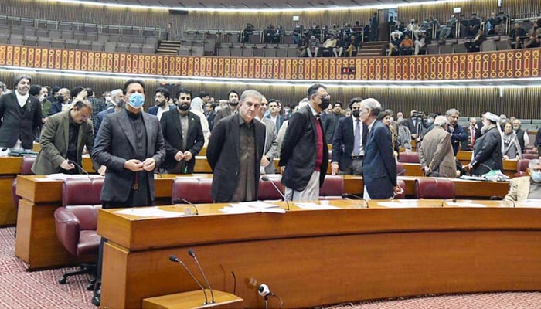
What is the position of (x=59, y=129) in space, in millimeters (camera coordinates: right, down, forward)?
(-1820, -217, 4828)

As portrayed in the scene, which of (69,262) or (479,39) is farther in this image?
(479,39)

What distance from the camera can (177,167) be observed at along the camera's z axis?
5.44 meters

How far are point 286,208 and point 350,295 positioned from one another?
78cm

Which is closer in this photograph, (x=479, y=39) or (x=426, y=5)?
(x=479, y=39)

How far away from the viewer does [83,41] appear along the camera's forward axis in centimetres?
1931

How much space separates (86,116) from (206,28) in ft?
60.3

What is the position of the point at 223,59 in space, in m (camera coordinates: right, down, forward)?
(-1.61, -3.29, 19.23)

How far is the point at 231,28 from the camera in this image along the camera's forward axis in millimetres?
22516

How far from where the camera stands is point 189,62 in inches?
760

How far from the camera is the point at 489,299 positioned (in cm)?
406

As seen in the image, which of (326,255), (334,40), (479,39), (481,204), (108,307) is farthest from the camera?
(334,40)

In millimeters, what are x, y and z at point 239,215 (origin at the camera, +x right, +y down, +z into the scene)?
(-180, 362, 3293)

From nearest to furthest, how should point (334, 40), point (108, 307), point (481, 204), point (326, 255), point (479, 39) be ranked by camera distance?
1. point (108, 307)
2. point (326, 255)
3. point (481, 204)
4. point (479, 39)
5. point (334, 40)

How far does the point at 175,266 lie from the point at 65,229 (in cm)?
131

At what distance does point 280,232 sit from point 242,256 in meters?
0.30

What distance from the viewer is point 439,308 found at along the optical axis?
3.79 m

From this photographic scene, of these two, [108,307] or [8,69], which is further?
[8,69]

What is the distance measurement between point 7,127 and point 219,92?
14.2 m

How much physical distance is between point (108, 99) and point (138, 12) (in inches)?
555

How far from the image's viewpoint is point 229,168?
3850 millimetres

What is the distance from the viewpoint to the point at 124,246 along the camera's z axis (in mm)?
2912

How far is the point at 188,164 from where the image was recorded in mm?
5480
